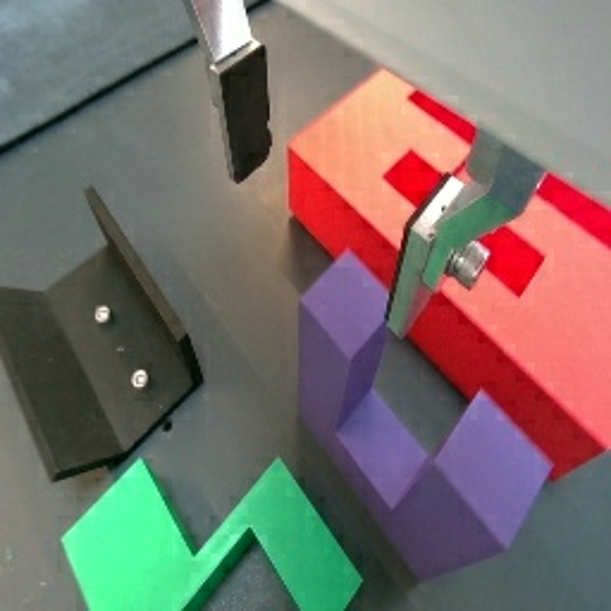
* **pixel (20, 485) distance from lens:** 21.9 cm
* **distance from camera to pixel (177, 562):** 17.7 cm
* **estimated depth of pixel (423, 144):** 26.8 cm
